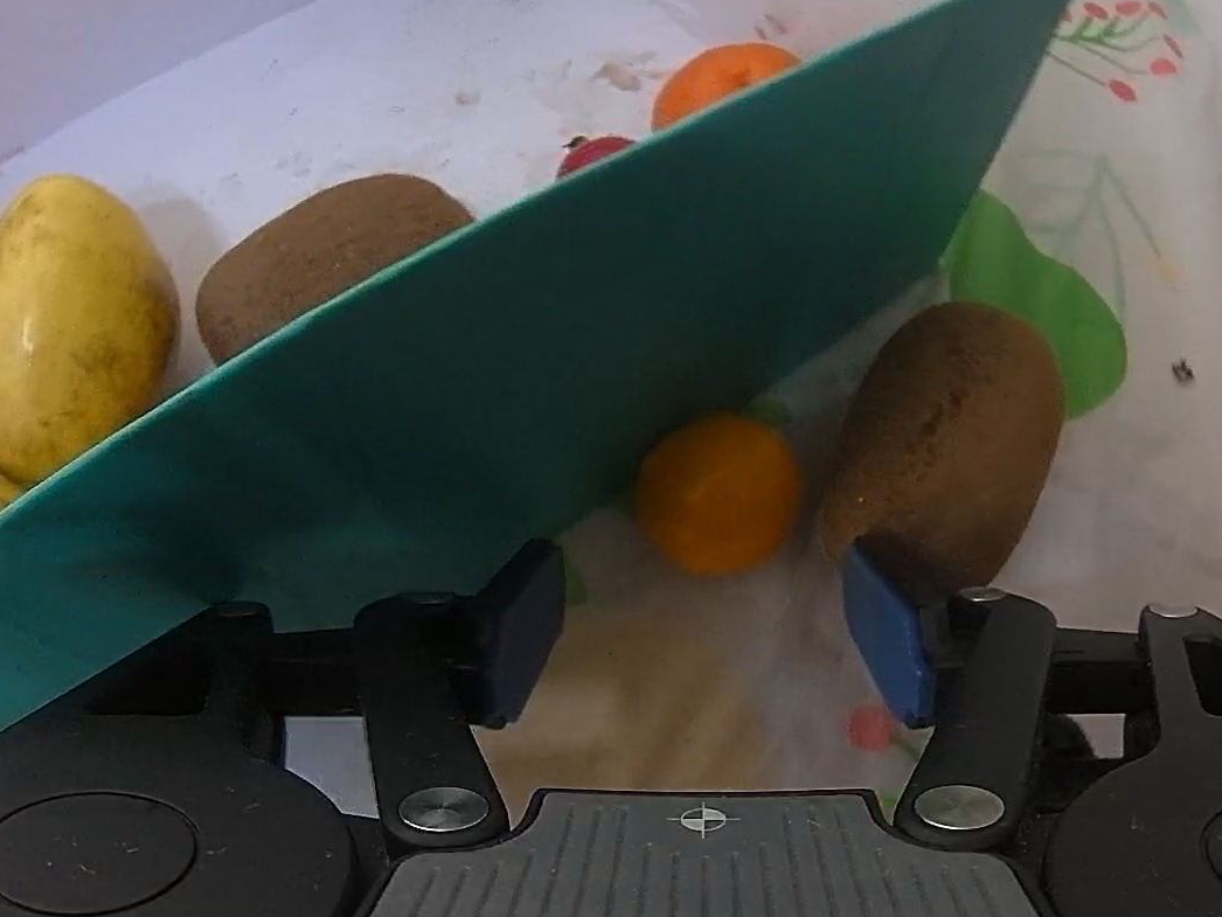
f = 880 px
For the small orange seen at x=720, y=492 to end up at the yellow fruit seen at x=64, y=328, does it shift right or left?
Left.
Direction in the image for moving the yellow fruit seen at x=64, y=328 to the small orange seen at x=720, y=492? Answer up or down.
Down.
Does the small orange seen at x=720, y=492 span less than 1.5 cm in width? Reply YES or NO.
NO.
